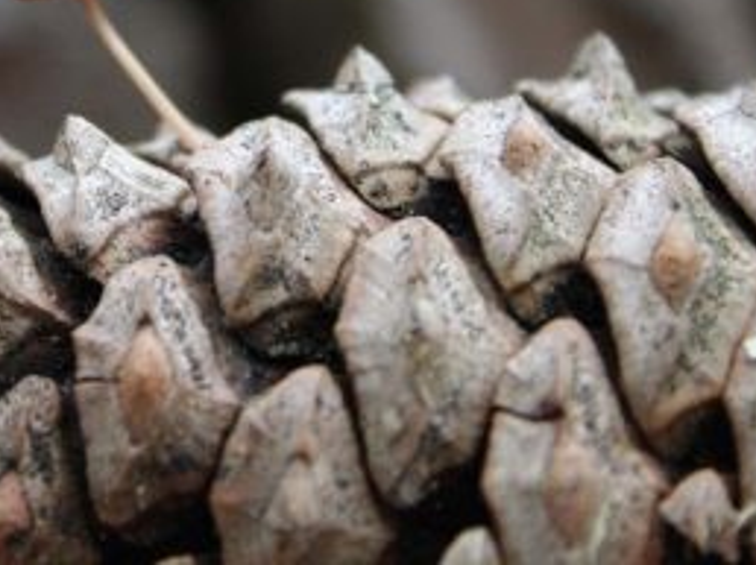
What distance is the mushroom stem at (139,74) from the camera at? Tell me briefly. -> The depth is 173 mm.
